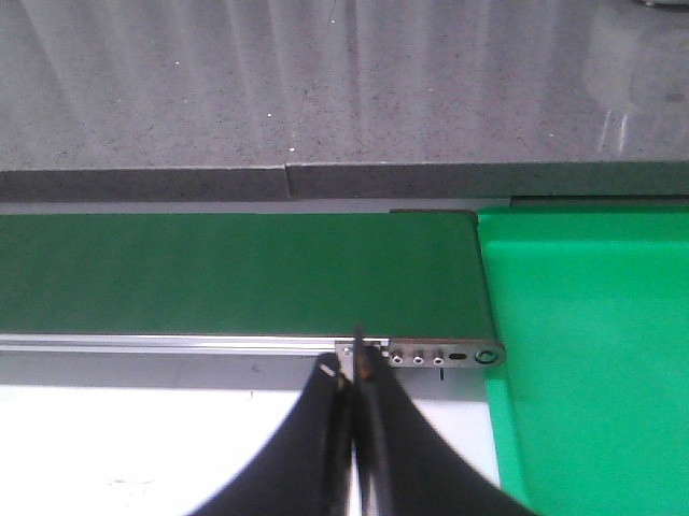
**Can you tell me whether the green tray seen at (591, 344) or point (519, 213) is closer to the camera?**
The green tray seen at (591, 344).

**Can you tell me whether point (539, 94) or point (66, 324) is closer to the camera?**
Point (66, 324).

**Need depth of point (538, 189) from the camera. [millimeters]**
About 512 millimetres.

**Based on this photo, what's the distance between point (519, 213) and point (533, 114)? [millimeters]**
About 116 millimetres.

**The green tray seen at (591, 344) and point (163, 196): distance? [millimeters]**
About 428 millimetres.

